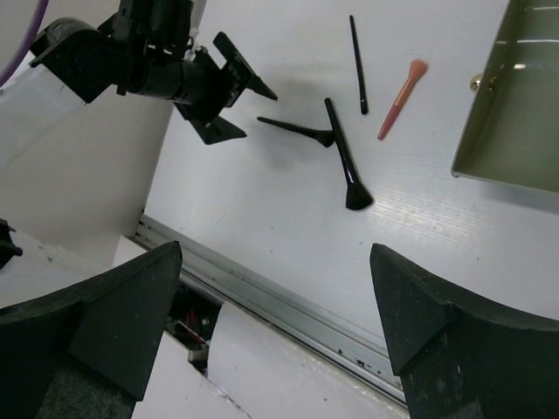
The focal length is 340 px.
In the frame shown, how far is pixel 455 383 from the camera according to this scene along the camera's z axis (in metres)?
0.073

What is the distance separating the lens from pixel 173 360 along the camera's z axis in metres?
0.677

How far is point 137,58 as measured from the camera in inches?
14.46

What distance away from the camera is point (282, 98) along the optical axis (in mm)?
612

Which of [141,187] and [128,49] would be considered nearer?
[128,49]

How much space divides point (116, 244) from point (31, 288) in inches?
18.12

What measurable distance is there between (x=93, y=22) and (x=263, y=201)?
0.520 meters

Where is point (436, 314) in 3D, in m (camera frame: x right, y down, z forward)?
(0.036, 0.026, 0.082)

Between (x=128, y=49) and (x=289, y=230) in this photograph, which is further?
(x=289, y=230)

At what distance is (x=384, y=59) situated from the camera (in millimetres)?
503

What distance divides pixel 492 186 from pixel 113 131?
0.754 metres

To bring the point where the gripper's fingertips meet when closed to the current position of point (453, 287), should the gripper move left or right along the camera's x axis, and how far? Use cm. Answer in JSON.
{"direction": "right", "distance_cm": 5.1}

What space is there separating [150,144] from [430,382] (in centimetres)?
87.2

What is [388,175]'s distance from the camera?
473 millimetres

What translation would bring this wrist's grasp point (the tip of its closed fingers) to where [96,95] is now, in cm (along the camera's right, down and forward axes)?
(-19.3, -13.6, 20.5)

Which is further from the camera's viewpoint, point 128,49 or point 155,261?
point 128,49

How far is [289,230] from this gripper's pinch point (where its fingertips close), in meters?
0.410

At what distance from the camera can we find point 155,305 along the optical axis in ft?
0.397

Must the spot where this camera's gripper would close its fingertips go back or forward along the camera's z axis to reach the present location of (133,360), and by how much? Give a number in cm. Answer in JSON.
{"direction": "back", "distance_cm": 4.5}

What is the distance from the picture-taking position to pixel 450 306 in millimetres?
79

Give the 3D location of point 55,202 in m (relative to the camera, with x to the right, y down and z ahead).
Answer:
(-0.496, -0.011, 0.725)

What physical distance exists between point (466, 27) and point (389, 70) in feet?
0.348

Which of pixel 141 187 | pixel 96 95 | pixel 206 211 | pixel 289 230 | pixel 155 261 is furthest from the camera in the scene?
pixel 141 187

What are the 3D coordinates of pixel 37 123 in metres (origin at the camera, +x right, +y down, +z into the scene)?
(-0.249, -0.084, 0.338)

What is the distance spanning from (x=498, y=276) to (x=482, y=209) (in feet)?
0.255

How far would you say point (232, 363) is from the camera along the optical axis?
579 millimetres

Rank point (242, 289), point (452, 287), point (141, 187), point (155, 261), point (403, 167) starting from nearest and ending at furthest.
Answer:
point (452, 287) < point (155, 261) < point (403, 167) < point (242, 289) < point (141, 187)
